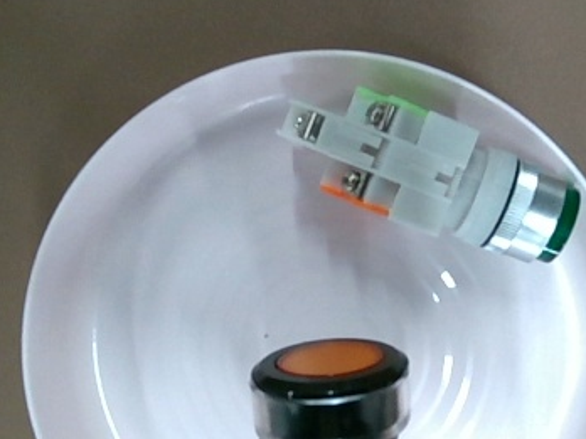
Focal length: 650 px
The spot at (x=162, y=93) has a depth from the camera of 209 millimeters.
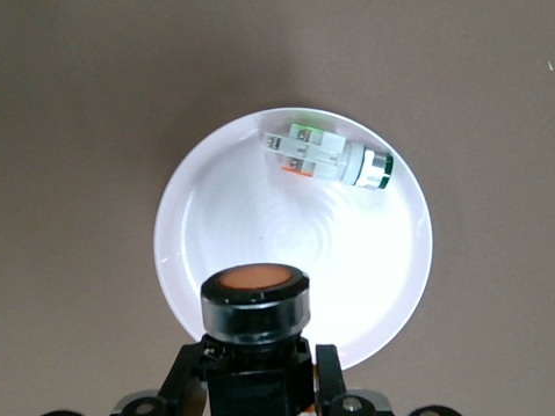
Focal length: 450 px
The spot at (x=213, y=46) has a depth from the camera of 299 millimeters.
